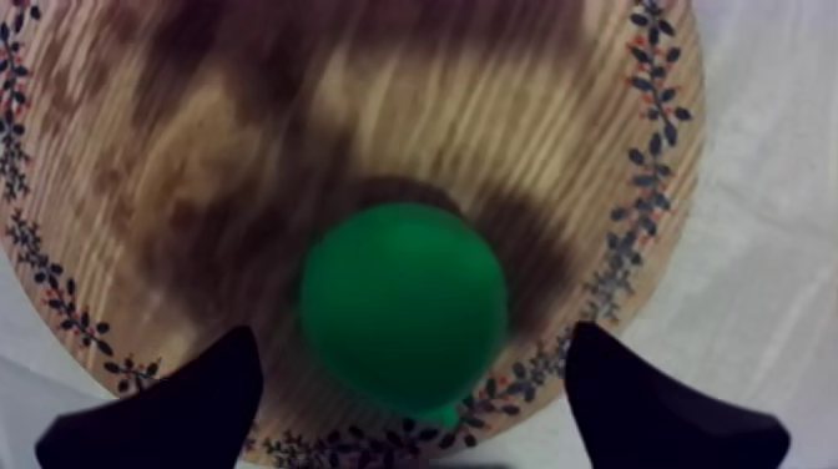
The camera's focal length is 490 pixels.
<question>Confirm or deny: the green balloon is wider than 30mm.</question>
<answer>yes</answer>
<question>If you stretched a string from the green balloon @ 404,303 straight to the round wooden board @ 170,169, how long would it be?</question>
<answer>around 105mm</answer>
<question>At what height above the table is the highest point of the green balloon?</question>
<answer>around 58mm</answer>
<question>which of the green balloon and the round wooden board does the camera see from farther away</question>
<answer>the round wooden board</answer>
